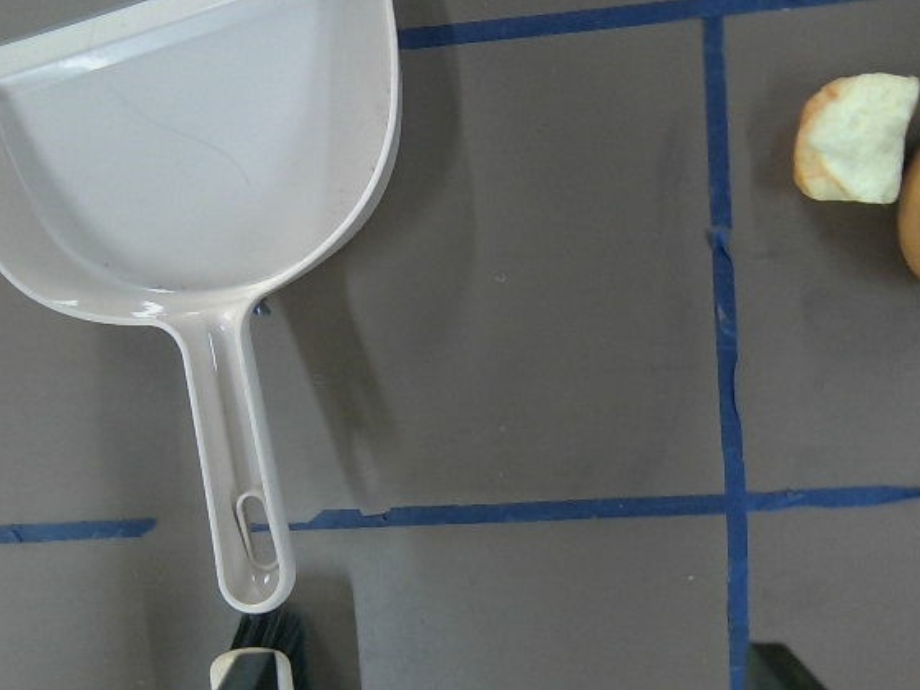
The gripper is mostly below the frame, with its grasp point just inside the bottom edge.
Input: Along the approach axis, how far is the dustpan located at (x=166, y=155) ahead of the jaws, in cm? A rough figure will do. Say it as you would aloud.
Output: Twenty-three centimetres.
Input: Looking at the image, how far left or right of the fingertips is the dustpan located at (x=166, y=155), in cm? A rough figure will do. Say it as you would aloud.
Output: Left: fifteen centimetres.
